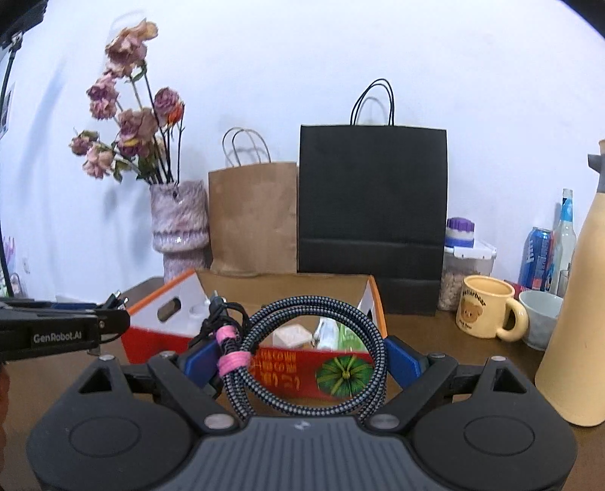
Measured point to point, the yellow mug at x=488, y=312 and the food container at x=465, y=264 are 10.7 centimeters apart.
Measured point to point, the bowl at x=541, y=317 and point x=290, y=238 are 47.2 centimeters apart.
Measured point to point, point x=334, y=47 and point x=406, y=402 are 65.9 centimeters apart.
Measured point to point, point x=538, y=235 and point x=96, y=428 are 69.8 centimeters apart.
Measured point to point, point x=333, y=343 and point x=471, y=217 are 42.0 centimeters apart.
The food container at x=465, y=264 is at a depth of 44.6 centimeters.
